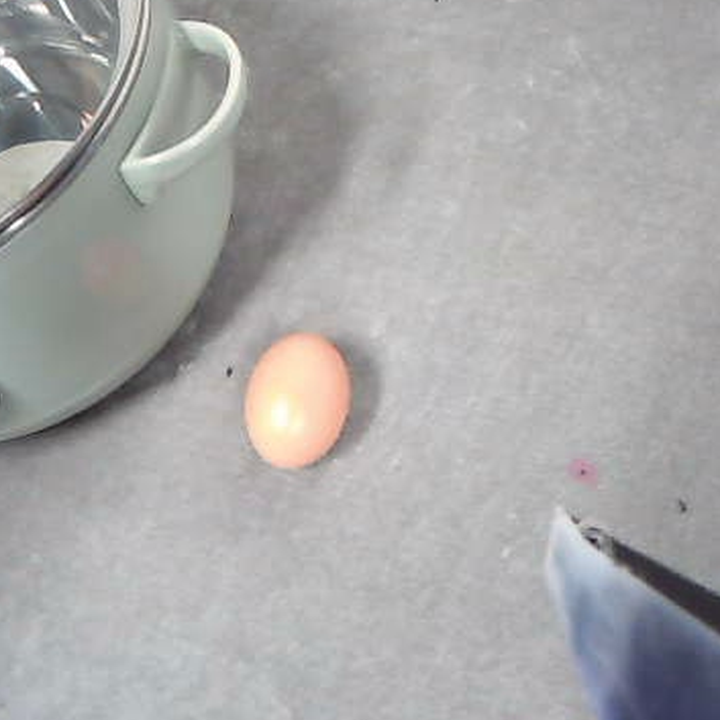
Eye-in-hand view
the egg seen at (x=298, y=398) breadth (inches): 1.7
depth of the pot seen at (x=98, y=280) (inches): 14.0
